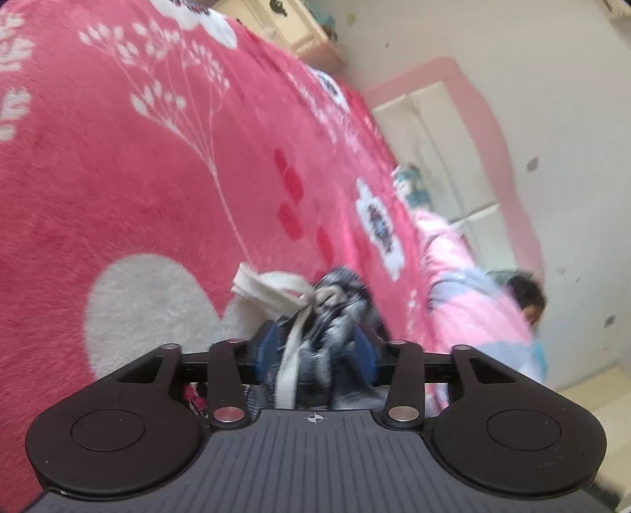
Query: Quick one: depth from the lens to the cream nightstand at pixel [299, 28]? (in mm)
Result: Around 874mm
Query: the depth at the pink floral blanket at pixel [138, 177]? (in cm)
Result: Around 16.2cm
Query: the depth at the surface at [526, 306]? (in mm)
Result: Around 1035mm
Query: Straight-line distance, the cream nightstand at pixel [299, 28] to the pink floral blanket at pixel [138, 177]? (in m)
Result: Around 1.093m
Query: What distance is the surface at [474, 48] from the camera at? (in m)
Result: Around 0.976m
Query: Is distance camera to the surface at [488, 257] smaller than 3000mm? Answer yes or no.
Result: Yes
